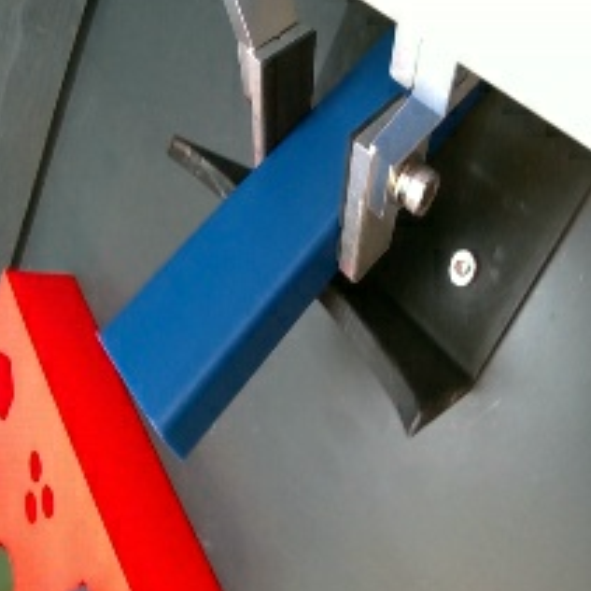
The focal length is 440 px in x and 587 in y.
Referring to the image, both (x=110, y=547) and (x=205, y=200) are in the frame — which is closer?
(x=110, y=547)

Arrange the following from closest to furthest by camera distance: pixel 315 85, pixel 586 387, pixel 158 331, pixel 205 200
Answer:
1. pixel 158 331
2. pixel 586 387
3. pixel 315 85
4. pixel 205 200

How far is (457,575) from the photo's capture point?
180 mm

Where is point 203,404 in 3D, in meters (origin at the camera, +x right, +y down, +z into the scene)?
(-0.025, 0.022, 0.120)

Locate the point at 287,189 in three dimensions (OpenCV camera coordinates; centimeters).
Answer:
(-0.3, -2.8, 15.2)

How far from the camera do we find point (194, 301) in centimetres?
12.5

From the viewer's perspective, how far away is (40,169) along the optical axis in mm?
359

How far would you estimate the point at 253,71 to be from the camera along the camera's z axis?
0.143 m

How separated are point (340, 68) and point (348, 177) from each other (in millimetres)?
95

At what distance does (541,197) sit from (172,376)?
0.138 m

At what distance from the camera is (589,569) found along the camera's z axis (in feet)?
0.512

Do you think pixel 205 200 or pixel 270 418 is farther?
pixel 205 200

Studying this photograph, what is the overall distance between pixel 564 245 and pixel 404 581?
124 mm

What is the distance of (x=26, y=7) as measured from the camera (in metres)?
0.314

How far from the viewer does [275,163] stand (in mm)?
157

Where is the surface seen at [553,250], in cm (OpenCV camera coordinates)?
(9.6, -1.2, 16.3)

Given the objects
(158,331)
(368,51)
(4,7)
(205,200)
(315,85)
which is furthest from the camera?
(4,7)

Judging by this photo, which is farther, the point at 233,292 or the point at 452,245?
the point at 452,245

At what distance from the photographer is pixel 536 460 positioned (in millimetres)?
166

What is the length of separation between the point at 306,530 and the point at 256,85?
160 mm

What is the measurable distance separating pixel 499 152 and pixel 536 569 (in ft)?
0.393

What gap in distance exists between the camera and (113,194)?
1.017 feet

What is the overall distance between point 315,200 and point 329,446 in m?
0.103
